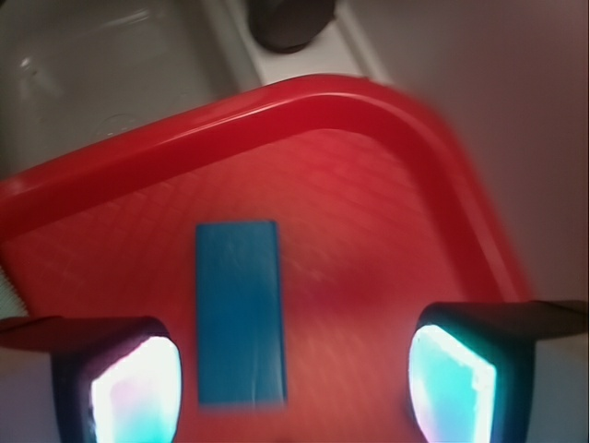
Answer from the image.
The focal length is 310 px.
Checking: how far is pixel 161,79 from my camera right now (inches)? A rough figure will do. That's 7 inches.
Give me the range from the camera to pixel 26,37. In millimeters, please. Approximately 182 millimeters.
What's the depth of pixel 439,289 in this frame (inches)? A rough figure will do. Depth: 6 inches.
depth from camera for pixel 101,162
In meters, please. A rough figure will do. Pixel 101,162 sits about 0.14 meters away.
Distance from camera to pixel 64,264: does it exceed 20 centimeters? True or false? False
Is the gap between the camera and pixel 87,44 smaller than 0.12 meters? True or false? False
